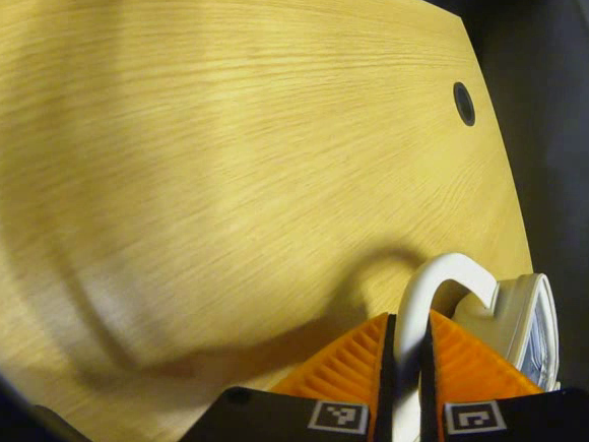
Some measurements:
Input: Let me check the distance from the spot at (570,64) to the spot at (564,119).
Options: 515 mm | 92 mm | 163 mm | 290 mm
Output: 92 mm
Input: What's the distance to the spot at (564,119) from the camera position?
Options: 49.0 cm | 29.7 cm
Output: 29.7 cm
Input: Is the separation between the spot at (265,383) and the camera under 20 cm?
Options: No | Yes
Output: Yes
